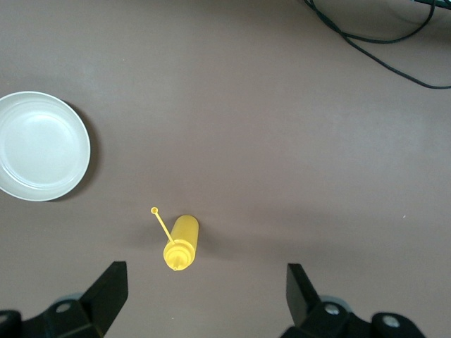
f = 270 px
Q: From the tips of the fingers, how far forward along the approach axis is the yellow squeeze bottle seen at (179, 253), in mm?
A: 226 mm.
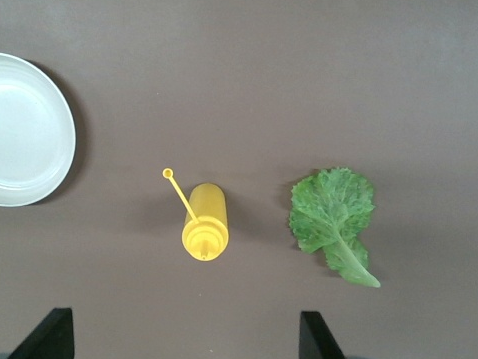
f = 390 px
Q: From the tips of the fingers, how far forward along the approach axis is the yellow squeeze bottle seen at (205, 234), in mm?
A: 218 mm.
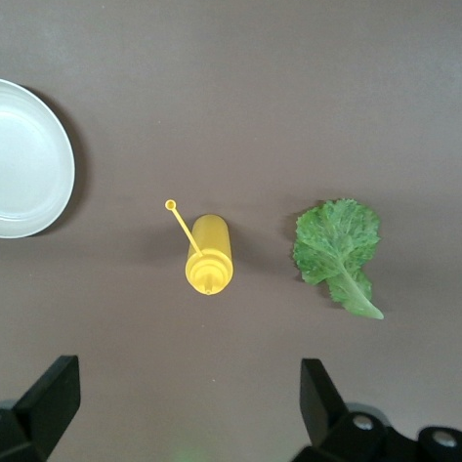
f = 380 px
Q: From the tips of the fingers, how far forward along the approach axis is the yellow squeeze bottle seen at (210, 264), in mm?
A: 203 mm.
